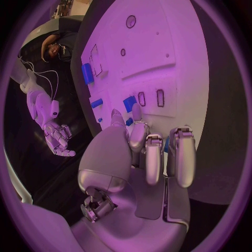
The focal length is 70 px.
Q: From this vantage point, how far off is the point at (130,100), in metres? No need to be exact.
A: 0.13 metres
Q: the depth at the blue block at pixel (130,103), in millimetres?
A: 133 millimetres
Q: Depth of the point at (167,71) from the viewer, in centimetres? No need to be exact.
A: 9 centimetres
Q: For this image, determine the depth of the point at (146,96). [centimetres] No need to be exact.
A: 12 centimetres
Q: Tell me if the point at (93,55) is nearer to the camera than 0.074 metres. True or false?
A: false
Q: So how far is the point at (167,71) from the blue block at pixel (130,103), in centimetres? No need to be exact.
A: 8 centimetres
